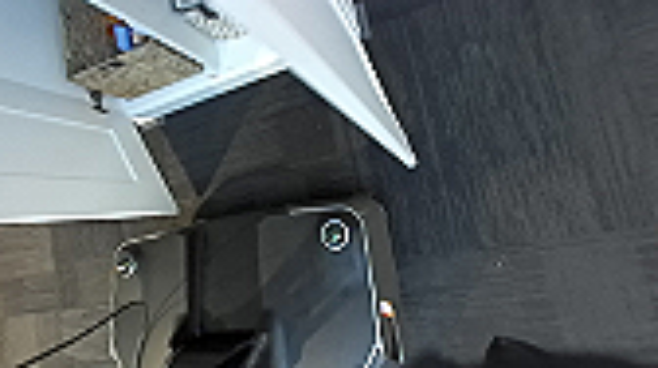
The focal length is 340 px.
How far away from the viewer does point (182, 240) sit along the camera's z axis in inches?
31.16

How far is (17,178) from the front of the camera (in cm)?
69.7

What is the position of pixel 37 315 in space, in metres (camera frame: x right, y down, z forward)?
(-1.111, 0.504, 1.339)

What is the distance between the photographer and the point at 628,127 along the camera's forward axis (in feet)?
2.291

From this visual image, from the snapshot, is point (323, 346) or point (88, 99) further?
point (88, 99)

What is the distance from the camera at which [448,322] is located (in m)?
0.824

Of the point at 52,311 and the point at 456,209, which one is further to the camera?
the point at 52,311

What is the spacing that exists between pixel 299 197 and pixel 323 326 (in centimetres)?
41.7

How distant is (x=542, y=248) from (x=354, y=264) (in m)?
0.446

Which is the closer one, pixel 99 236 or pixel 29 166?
pixel 29 166

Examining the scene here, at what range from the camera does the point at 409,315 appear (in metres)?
0.858

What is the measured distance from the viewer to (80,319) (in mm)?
1260

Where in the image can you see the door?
(323,68)

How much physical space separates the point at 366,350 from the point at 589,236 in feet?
1.761

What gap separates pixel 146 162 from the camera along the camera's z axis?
41.80 inches

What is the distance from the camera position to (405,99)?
871 mm

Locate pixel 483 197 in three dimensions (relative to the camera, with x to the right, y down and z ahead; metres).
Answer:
(0.386, 0.024, 0.803)

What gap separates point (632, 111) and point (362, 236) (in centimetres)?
61.8
